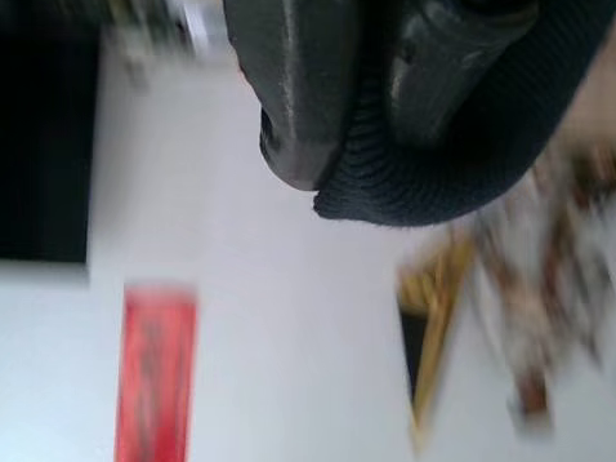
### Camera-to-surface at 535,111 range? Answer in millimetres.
80mm

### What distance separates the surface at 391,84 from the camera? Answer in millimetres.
65mm

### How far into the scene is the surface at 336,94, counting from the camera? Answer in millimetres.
65mm

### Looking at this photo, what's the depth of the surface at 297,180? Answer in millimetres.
88mm

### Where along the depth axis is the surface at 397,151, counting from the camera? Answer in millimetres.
73mm

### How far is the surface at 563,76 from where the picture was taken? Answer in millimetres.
78mm

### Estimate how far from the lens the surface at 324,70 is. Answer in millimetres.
63mm

